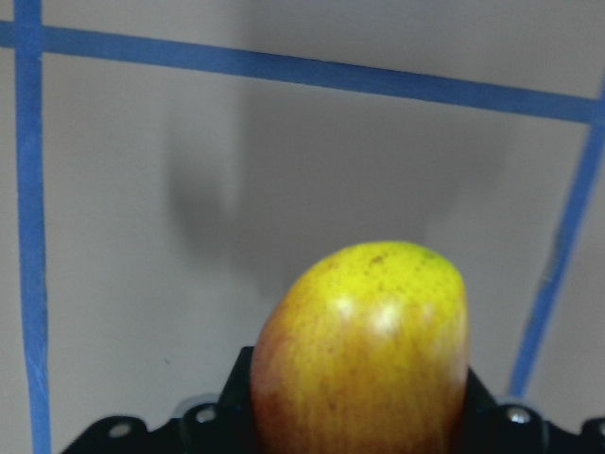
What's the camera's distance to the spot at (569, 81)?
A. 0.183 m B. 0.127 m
A

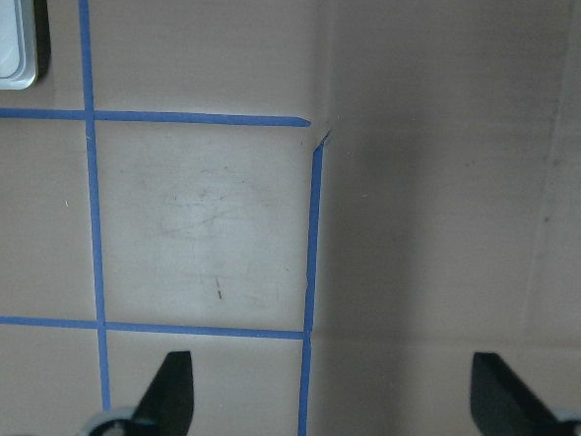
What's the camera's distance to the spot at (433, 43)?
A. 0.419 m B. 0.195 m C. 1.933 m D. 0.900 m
A

